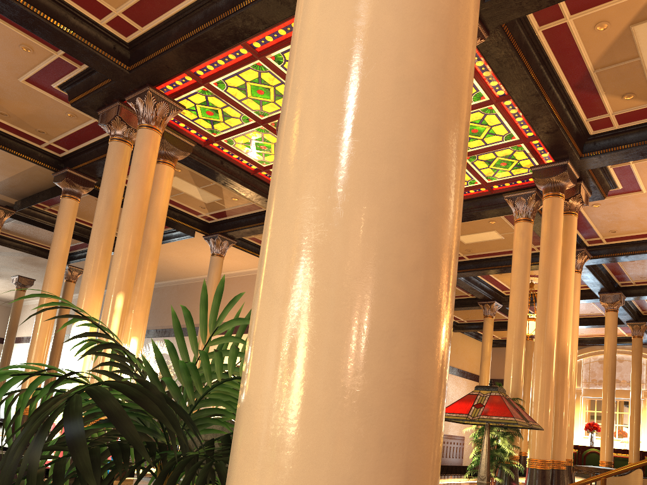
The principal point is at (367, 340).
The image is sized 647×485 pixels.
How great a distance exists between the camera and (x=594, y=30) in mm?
6772

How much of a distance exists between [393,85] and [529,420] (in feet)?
4.68

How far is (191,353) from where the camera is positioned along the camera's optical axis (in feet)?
66.8

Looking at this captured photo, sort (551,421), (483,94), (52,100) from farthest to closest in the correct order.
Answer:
(52,100) → (551,421) → (483,94)

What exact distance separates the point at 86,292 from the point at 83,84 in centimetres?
338

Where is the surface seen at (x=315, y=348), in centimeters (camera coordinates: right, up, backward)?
(-7, -1, -79)

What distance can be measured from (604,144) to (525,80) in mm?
2398

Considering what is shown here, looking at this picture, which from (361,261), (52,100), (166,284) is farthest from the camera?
(166,284)

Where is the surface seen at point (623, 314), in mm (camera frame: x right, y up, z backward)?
(8834, 878, -18893)

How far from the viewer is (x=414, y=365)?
2.67 feet

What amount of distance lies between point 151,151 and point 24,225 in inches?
422

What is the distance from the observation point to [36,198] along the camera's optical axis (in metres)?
13.8

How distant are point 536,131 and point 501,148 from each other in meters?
1.07

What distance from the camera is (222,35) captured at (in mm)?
7037

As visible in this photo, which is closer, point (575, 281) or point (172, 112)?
point (172, 112)

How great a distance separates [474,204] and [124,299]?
7.23 meters

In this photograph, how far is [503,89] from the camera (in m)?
8.03

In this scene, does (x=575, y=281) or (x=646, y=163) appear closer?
(x=646, y=163)

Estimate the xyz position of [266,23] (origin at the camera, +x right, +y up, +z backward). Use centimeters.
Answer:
(-128, 390, -676)

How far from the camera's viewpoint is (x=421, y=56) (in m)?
0.88

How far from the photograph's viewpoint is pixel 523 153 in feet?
31.8

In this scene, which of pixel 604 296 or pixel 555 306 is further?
pixel 604 296

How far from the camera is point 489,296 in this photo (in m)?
18.4
